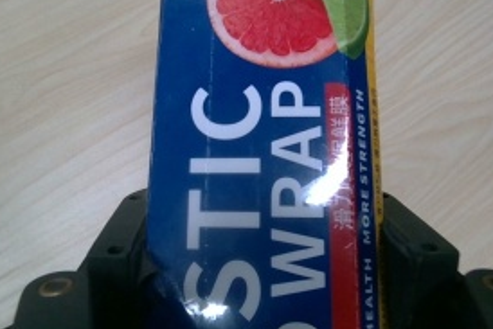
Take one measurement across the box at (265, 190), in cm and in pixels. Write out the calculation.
Real size ≈ 4.7 cm
Edges: (150, 190), (378, 190)
Size in pixels = 378 − 150 = 228 px
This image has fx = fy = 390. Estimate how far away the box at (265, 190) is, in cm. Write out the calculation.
Depth = focal length × real size / size in pixels = 390 × 4.7 / 228 = 8.0 cm
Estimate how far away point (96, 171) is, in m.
0.247
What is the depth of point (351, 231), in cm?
7.7
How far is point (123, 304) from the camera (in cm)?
7.5
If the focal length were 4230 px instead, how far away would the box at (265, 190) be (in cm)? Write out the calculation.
Depth = focal length × real size / size in pixels = 4230 × 4.7 / 228 = 87.2 cm
